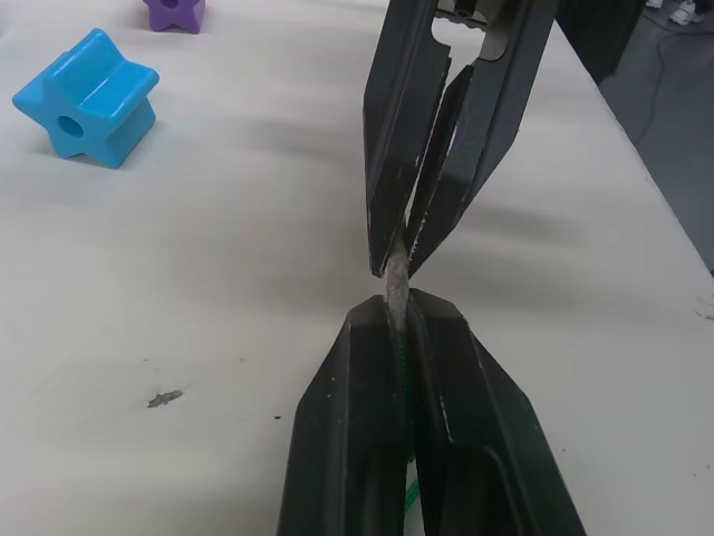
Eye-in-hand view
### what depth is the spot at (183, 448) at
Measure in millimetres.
Roughly 92 mm.

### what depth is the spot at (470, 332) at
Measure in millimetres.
Roughly 75 mm.

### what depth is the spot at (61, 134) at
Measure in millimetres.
Roughly 135 mm.

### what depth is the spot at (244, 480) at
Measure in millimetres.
Roughly 90 mm.

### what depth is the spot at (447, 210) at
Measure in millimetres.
Roughly 95 mm.

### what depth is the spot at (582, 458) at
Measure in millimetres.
Roughly 101 mm.

